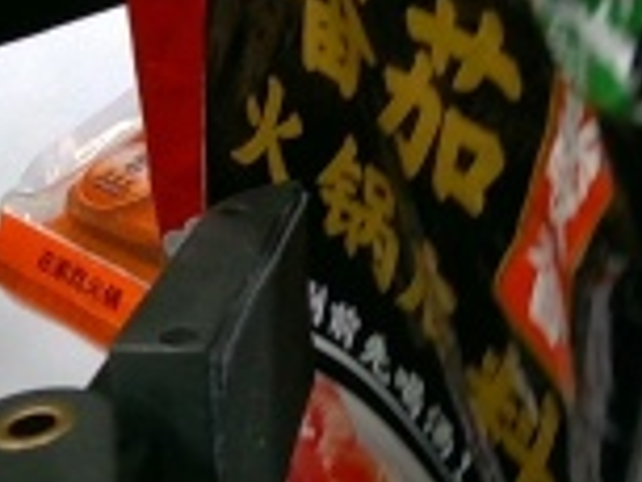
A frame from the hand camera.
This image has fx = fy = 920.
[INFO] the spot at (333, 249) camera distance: 128 mm
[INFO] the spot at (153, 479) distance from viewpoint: 70 mm
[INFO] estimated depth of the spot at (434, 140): 103 mm
